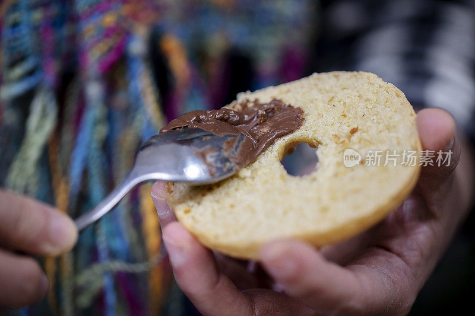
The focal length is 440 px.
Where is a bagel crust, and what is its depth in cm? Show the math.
Location: (317, 191)
Edges: (198, 237), (411, 109)
Size in pixels = √((411 - 198)² + (237 - 109)²) = 249 px
True size ≈ 9.7 cm
Depth = focal length · true size / size in pixels = 440 · 9.7 / 249 = 17.1 cm
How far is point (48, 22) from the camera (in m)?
0.24
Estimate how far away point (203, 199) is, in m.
0.18
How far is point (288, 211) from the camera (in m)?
0.16
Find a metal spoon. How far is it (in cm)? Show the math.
Location: (174, 165)
Edges: (75, 220), (245, 135)
Size in pixels = √((245 - 75)² + (220 - 135)²) = 190 px
True size ≈ 7.5 cm
Depth = focal length · true size / size in pixels = 440 · 7.5 / 190 = 17.4 cm
